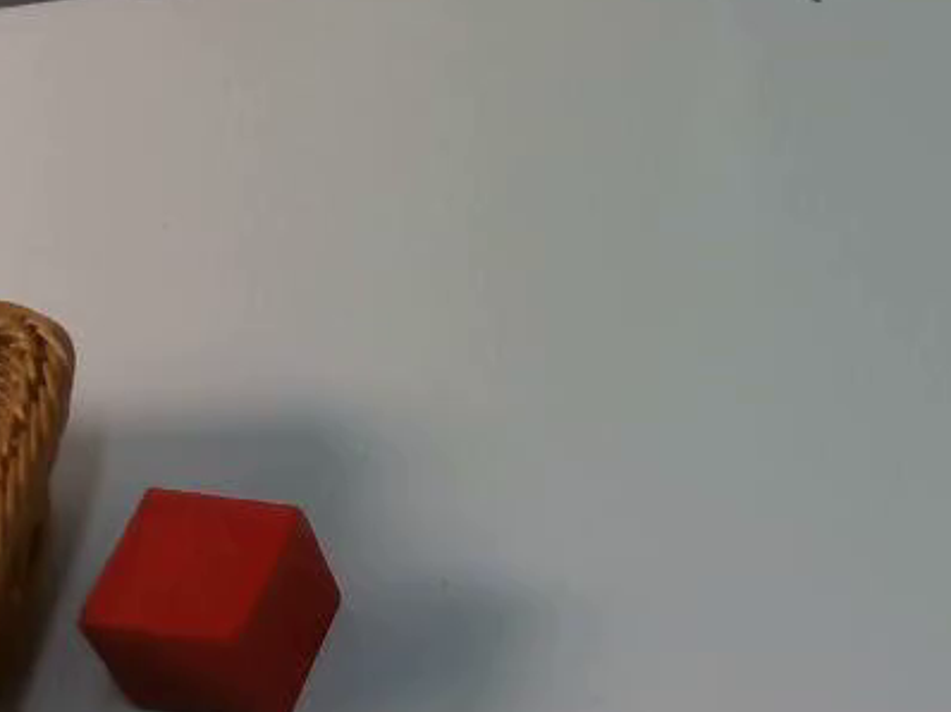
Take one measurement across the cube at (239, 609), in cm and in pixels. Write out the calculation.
Real size ≈ 6.8 cm
Edges: (91, 587), (330, 624)
Apparent size = sqrt((330 - 91)^2 + (624 - 587)^2) = 242 px
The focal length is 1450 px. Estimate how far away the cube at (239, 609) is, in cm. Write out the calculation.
Distance from the camera = focal length * real size / apparent size = 1450 * 6.8 / 242 = 40.7 cm
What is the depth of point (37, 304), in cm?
55.3
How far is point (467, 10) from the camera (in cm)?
66.8
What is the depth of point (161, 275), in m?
0.562
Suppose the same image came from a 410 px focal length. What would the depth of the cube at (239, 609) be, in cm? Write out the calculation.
Distance from the camera = focal length * real size / apparent size = 410 * 6.8 / 242 = 11.5 cm
